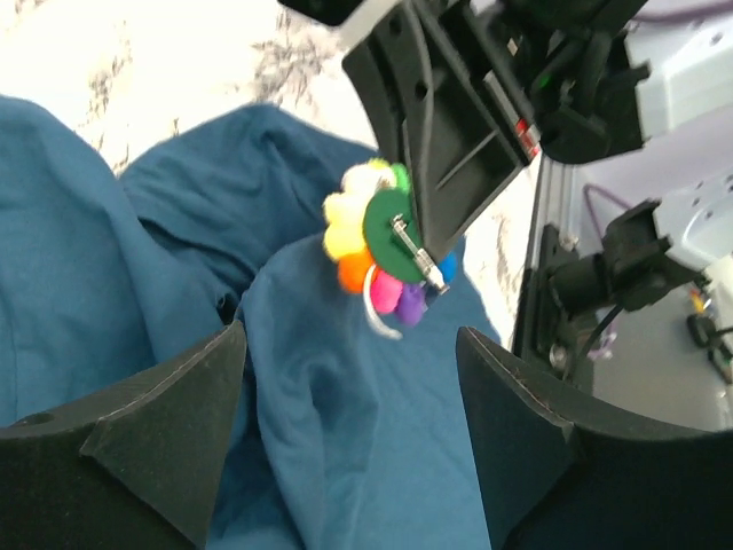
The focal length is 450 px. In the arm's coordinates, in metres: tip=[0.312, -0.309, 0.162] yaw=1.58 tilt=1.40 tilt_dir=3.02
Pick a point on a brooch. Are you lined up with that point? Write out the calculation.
Brooch: pixel (384, 241)
Going straight down, the gripper lands at: (280, 373)
Offset right in the picture ≈ 0.019 m
Offset up in the picture ≈ 0.048 m
Picture right, in the arm's axes = (cos(yaw), sin(yaw)) = (cos(1.58), sin(1.58)) = (-0.009, 1.000)
Picture up, in the arm's axes = (-sin(yaw), cos(yaw)) = (-1.000, -0.009)
Move = offset right * picture right + offset up * picture up = 0.019 * (-0.009, 1.000) + 0.048 * (-1.000, -0.009) = (-0.048, 0.019) m
Goal = tip + move = (0.312, -0.309) + (-0.048, 0.019) = (0.264, -0.290) m
Distance to move = sqrt((-0.048)^2 + 0.019^2) = 0.052 m
Lined up (within 0.02 m)? 0.052 >= 0.02, so no
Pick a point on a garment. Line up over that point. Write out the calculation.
Garment: pixel (344, 437)
Going straight down, the gripper lands at: (280, 373)
Offset right in the picture ≈ 0.073 m
Offset up in the picture ≈ -0.011 m
Picture right, in the arm's axes = (cos(yaw), sin(yaw)) = (cos(1.58), sin(1.58)) = (-0.009, 1.000)
Picture up, in the arm's axes = (-sin(yaw), cos(yaw)) = (-1.000, -0.009)
Move = offset right * picture right + offset up * picture up = 0.073 * (-0.009, 1.000) + (-0.011) * (-1.000, -0.009) = (0.010, 0.073) m
Goal = tip + move = (0.312, -0.309) + (0.010, 0.073) = (0.322, -0.236) m
Distance to move = sqrt(0.010^2 + 0.073^2) = 0.074 m
Already lined up (within 0.02 m)? 0.074 >= 0.02, so no
